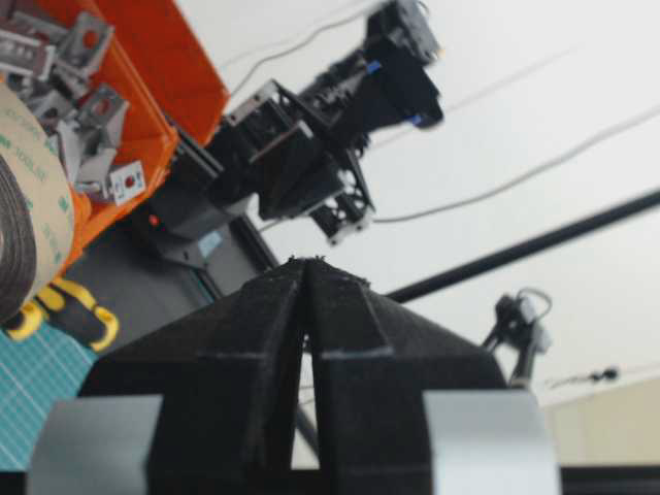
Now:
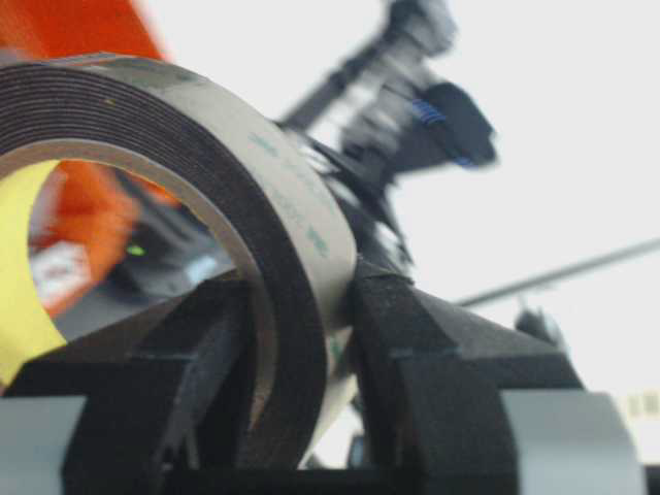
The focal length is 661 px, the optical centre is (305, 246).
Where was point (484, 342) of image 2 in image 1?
on the gripper
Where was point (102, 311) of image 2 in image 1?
[135, 273]
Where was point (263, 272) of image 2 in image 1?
moved
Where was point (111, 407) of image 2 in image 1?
on the gripper
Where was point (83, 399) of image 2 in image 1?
on the gripper
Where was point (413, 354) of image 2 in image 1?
on the gripper
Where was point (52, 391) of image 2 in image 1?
on the gripper
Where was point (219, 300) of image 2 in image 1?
on the gripper
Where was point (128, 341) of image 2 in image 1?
on the gripper
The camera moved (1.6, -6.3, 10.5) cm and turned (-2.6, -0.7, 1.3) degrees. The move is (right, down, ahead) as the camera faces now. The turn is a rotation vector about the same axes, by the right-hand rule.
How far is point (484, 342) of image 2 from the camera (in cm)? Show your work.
In image 1: it moves with the camera, so can't triangulate
Depth by eye ≈ 9.8 cm
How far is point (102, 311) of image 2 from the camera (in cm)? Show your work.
In image 1: (135, 273)
Lens distortion: small
Without the rotation = (135, 273) rotated by (2.6, 0.7, -1.3) degrees = (144, 247)
Shift in y = 247 − 311 = -64 px
Pixels from centre = 247 − 246 = 1 px
Depth = (focal length × move down − pixels from centre × move ahead) / shift = (661 × (-6.3) − 1 × 10.5) / (-64) = (-4164.3 − 10.5) / (-64) = -4174.8 / (-64) = 65.2 cm
